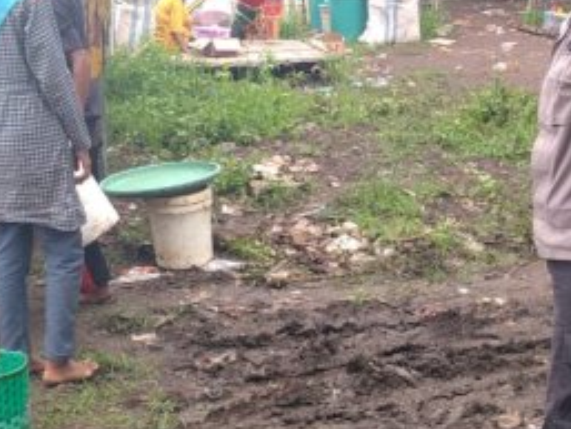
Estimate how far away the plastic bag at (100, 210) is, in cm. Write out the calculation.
Endpoints: (90, 173), (97, 241)
True size ~ 30.0 cm
Apparent size = sqrt((97 - 90)**2 + (241 - 173)**2) = 68 px
Focal length ~ 1360 px
Distance = focal length * true size / apparent size = 1360 * 30.0 / 68 = 600.0 cm
